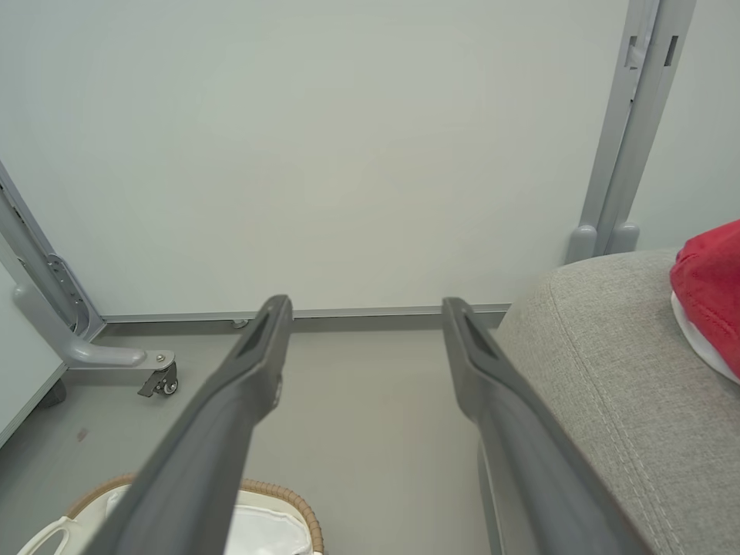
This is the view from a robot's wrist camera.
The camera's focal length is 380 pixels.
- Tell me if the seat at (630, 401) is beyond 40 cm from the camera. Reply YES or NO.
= NO.
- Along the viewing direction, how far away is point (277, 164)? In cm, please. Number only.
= 57.4
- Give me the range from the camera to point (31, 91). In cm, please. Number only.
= 51.6
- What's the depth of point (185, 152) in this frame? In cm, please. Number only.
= 56.7
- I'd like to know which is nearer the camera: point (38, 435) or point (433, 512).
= point (433, 512)
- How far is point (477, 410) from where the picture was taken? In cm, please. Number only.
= 8.3
